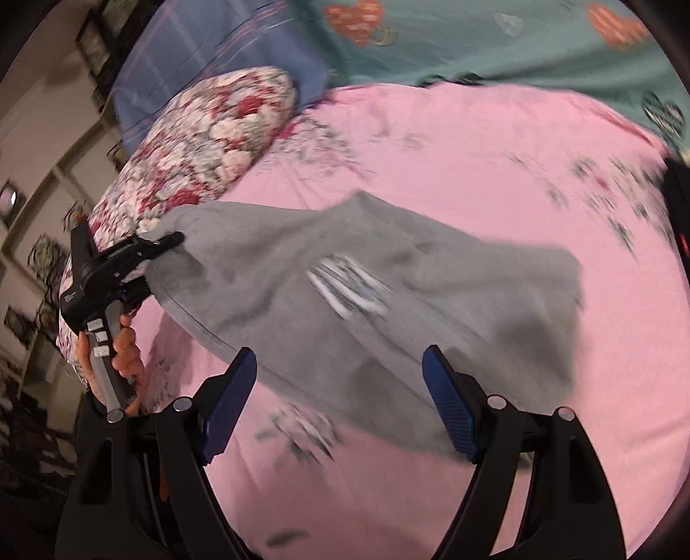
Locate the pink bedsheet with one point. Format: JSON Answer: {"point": [475, 142]}
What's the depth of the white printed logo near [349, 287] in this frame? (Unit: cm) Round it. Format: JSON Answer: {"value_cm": 25}
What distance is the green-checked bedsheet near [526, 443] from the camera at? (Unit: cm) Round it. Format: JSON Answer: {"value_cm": null}
